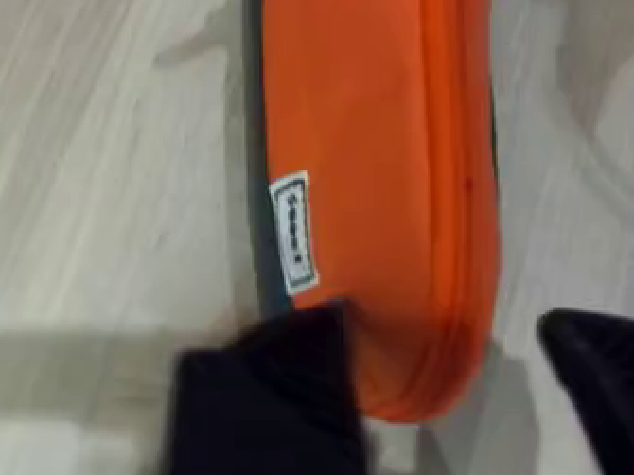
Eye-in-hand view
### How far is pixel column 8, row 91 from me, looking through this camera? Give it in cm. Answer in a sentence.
Looking through the camera, pixel column 8, row 91 is about 25.8 cm away.

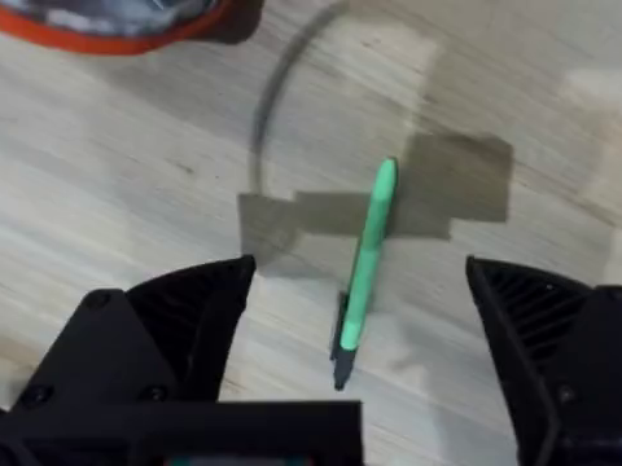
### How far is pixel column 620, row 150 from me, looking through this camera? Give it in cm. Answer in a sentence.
Looking through the camera, pixel column 620, row 150 is about 20.6 cm away.

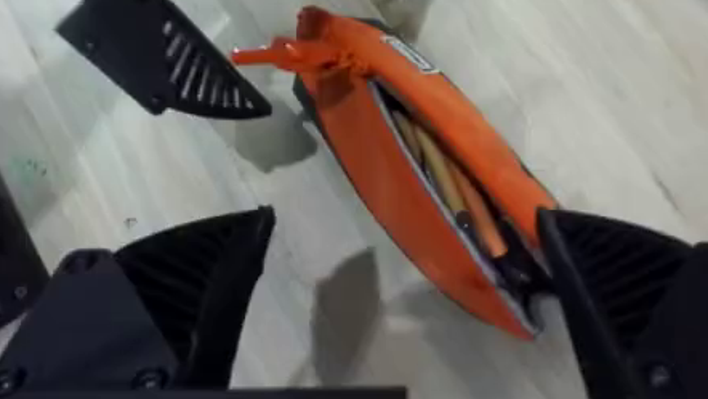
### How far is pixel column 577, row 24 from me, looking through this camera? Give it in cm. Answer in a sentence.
Looking through the camera, pixel column 577, row 24 is about 38.2 cm away.

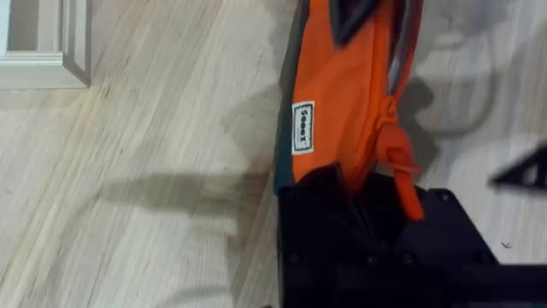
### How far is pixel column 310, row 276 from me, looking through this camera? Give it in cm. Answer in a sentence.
Looking through the camera, pixel column 310, row 276 is about 12.1 cm away.

